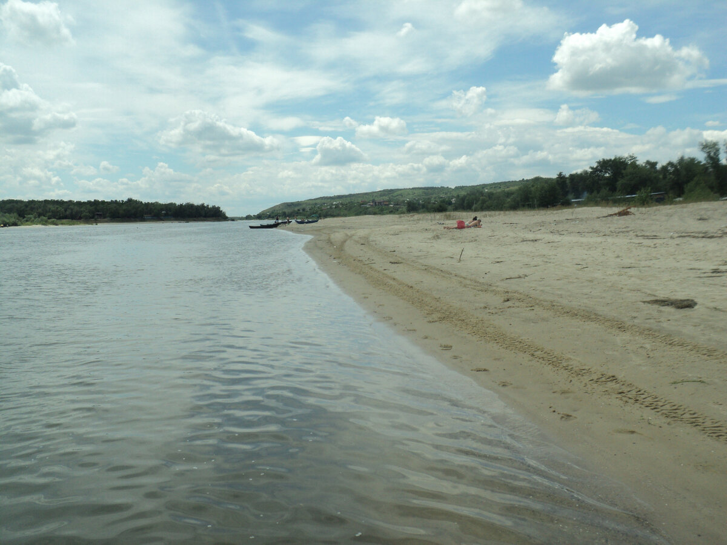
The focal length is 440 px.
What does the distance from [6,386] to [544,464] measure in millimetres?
6932

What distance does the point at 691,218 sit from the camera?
846 inches

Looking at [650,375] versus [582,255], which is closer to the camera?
[650,375]

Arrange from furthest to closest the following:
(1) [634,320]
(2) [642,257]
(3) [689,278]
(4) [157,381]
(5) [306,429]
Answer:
1. (2) [642,257]
2. (3) [689,278]
3. (1) [634,320]
4. (4) [157,381]
5. (5) [306,429]

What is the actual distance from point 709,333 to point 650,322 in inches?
33.5

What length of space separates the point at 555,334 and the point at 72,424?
22.2ft

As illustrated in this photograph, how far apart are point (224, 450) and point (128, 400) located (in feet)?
6.83

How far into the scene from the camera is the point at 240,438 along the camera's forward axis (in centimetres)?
440

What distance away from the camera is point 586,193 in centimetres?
6156

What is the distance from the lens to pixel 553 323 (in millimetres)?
7715

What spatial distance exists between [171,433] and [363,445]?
2023 mm

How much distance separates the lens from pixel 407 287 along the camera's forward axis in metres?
12.9

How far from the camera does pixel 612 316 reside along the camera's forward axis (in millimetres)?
7605

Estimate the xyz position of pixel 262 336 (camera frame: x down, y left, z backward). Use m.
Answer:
(1.25, 1.96, -8.53)

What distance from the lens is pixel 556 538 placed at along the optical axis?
2855 millimetres

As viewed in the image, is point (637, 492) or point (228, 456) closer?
point (637, 492)

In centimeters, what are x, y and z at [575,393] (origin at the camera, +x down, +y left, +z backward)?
(142, -249, -518)

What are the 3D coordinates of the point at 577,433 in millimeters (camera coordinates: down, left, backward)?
(1583, -2102, -4348)

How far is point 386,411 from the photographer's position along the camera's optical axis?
5035 mm

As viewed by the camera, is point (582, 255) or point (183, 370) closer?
point (183, 370)

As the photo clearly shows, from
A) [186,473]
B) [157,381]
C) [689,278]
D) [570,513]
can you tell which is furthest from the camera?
[689,278]

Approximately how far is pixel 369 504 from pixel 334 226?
6647 cm

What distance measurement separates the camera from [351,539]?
2908 mm
